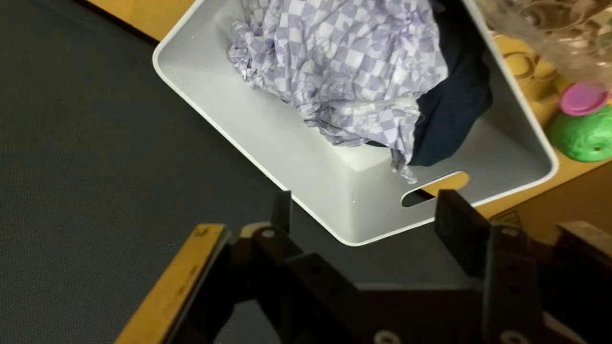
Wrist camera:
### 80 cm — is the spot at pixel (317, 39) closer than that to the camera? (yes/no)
yes

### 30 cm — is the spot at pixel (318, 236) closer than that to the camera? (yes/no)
no

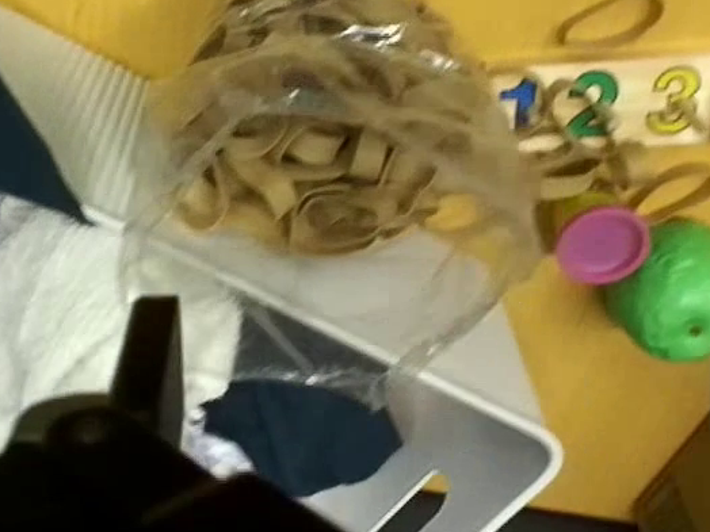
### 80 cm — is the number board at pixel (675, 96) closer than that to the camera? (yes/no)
yes

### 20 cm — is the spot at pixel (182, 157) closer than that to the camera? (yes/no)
no

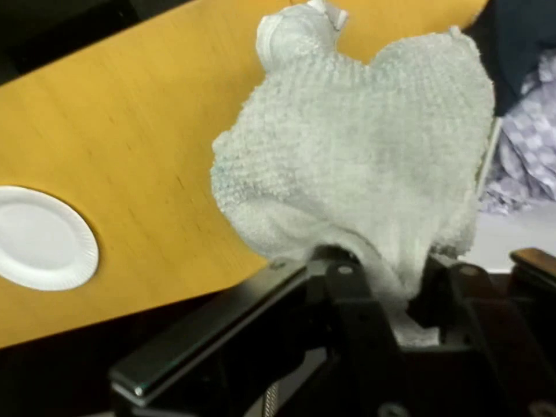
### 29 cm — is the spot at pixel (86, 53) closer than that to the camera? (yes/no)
no

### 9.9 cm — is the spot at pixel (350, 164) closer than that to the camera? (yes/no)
no

